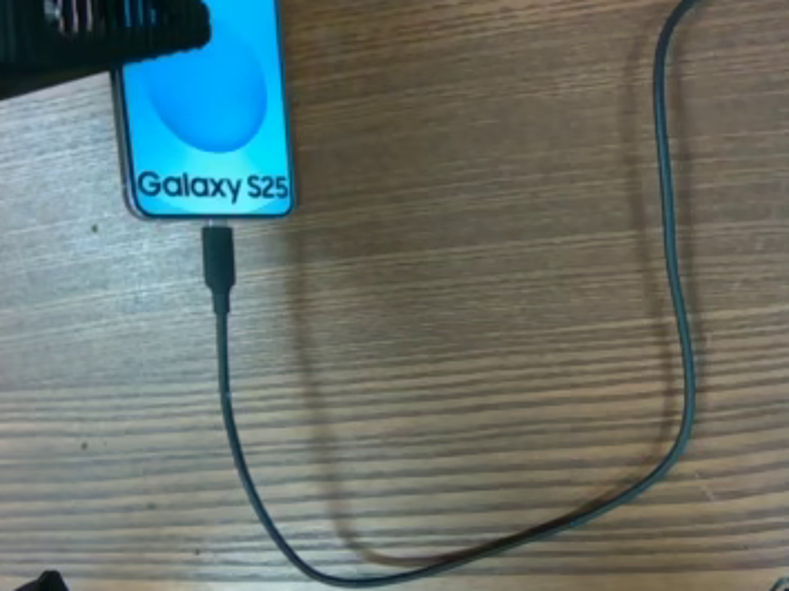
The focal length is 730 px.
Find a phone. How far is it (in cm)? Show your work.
Pixel: (201, 103)
Edges: (117, 94), (284, 79)
Apparent size = sqrt((284 - 117)^2 + (94 - 79)^2) = 168 px
True size ≈ 6.4 cm
Depth = focal length * true size / apparent size = 730 * 6.4 / 168 = 27.8 cm
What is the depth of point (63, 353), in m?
0.34
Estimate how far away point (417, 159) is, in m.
0.30
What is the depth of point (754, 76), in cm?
26.9
